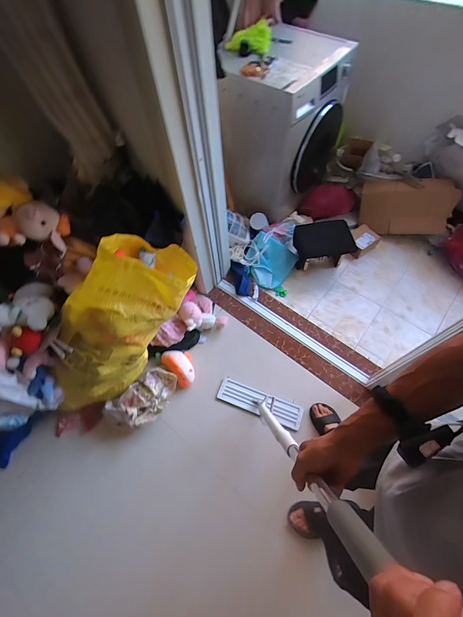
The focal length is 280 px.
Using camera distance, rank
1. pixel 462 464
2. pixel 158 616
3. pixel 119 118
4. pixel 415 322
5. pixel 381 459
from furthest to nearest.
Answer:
1. pixel 415 322
2. pixel 158 616
3. pixel 119 118
4. pixel 381 459
5. pixel 462 464

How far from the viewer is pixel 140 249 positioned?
3.712 ft

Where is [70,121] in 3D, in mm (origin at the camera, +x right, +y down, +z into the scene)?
(-521, -606, 899)

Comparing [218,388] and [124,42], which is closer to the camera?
[124,42]

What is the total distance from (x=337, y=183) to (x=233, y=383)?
1730 mm

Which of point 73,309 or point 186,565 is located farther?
point 186,565

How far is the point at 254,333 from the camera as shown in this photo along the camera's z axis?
155.2cm

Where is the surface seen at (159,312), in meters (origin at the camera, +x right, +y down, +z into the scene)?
(-0.281, 0.014, 1.089)

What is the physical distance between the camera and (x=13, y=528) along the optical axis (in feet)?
4.190

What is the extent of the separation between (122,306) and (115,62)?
712 mm

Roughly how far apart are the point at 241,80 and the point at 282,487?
6.335 feet

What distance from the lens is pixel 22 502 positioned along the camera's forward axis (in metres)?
1.309

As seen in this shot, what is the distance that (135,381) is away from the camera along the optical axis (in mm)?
1339

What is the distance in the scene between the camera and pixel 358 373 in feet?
4.725

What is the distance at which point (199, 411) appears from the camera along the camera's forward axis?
1.395 m

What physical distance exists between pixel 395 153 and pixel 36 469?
116.98 inches

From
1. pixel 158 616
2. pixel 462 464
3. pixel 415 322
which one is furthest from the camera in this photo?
pixel 415 322

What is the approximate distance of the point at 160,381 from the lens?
52.48 inches

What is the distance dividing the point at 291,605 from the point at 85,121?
1.942 metres

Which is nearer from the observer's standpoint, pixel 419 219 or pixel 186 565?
pixel 186 565

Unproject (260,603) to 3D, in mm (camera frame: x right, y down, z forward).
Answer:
(119, 1188, 1120)

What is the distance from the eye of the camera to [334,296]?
1.729m

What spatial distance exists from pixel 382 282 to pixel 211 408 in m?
1.301
